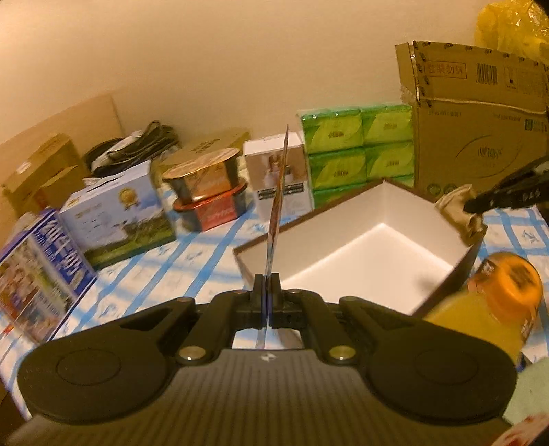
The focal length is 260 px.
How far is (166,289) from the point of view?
50.3cm

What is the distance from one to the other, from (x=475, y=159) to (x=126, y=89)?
1694mm

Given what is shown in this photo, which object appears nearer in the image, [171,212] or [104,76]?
[171,212]

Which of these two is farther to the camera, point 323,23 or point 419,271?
point 323,23

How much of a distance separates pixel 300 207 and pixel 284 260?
21.1 centimetres

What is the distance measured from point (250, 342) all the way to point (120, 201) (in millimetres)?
449

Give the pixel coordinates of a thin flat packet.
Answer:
[277,202]

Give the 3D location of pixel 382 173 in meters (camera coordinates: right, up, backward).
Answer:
(0.265, 0.101, -0.545)

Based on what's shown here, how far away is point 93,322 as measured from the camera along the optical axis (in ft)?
1.432

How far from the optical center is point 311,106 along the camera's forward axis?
1.052m

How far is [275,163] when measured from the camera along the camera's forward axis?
56.4 cm

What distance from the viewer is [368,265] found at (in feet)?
1.491

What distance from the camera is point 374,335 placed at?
0.065 metres

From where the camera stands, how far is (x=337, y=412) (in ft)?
0.128

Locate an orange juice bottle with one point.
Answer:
[494, 305]

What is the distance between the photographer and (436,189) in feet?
1.751

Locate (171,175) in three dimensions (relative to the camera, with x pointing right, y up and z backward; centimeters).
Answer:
(-23.5, 10.4, -59.5)

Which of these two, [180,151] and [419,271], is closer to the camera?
[419,271]

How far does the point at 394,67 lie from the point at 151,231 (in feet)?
3.512
